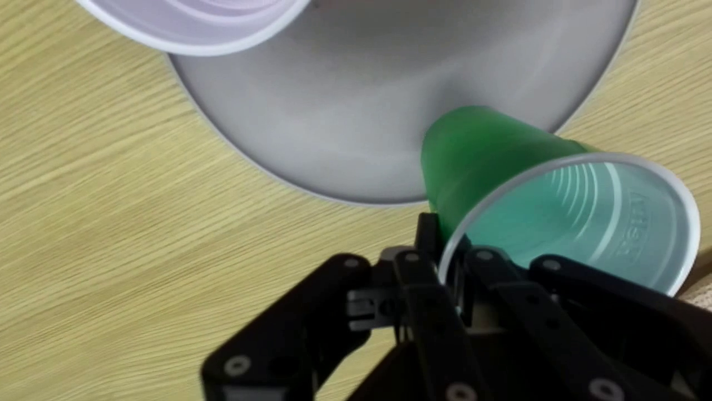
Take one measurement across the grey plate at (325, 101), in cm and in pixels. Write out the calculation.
Physical size ~ 24.7 cm
Edges: (194, 102), (582, 102)
Size in the image = 582 - 194 = 388 px
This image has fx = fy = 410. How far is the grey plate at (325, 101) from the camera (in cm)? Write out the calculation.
Depth = focal length * physical size / size in the image = 410 * 24.7 / 388 = 26.1 cm
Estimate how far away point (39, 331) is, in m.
0.382
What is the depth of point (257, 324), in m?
0.098
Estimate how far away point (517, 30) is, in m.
0.240
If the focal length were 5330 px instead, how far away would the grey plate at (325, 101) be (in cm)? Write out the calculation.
Depth = focal length * physical size / size in the image = 5330 * 24.7 / 388 = 339.3 cm
